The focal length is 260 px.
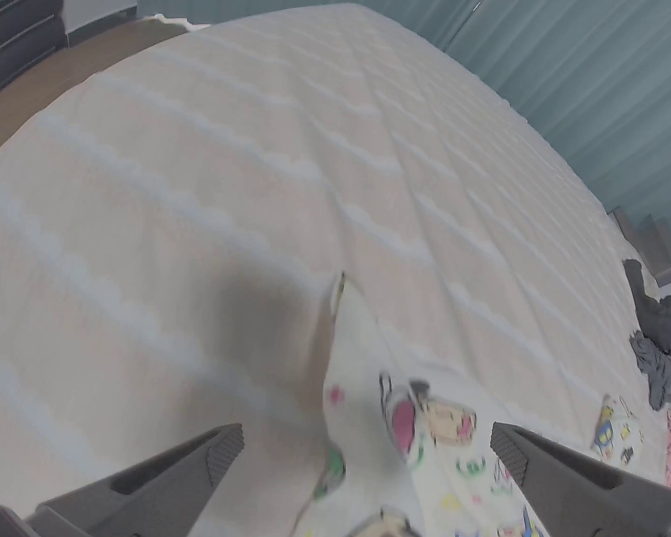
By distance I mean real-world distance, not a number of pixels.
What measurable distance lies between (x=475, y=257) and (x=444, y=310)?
86 mm

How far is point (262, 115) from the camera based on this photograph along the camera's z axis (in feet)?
0.757

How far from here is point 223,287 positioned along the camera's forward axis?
5.95 inches

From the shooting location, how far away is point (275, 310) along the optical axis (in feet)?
0.508

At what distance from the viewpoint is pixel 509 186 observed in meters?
0.366

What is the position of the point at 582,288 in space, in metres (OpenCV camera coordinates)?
(0.420, 0.023, 0.337)

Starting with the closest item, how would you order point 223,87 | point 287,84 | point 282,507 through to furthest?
1. point 282,507
2. point 223,87
3. point 287,84

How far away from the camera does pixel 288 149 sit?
0.712ft

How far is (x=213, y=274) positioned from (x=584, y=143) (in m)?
1.524

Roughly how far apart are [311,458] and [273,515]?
0.123 ft

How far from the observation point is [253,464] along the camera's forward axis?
112 mm

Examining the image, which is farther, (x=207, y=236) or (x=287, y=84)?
(x=287, y=84)

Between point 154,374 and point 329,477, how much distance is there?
0.349ft

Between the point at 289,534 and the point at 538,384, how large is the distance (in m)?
0.253

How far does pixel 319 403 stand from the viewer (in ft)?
0.451

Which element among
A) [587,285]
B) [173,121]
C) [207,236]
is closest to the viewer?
[207,236]

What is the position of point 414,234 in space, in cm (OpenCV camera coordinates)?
(6.7, -3.0, 22.0)

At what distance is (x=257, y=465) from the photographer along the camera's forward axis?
0.367ft

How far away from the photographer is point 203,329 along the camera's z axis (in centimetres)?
13.6

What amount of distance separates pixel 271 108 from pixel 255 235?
0.149 meters

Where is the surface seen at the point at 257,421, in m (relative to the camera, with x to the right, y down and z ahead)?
(-0.043, 0.079, 0.123)

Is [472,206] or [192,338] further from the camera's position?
[472,206]
